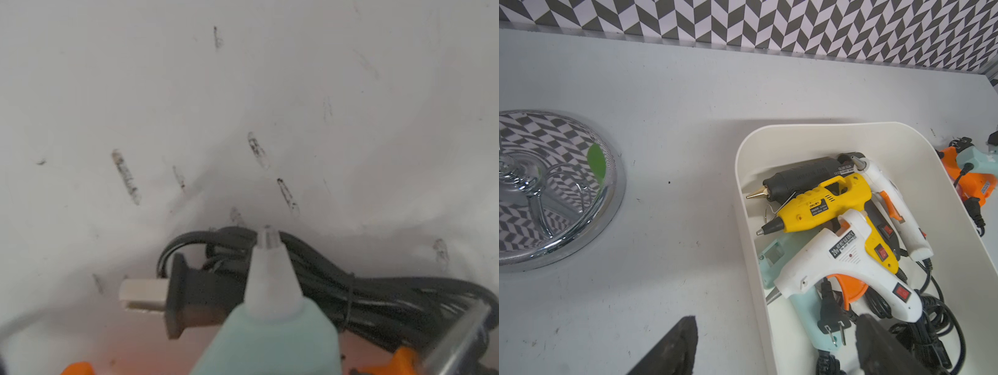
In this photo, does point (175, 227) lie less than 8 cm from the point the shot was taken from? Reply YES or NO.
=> NO
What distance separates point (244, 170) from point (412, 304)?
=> 6.4 cm
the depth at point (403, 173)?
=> 13.9 cm
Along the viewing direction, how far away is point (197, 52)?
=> 14.3 cm
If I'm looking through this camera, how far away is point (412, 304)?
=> 13.3 cm
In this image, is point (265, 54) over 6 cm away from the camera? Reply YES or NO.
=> YES
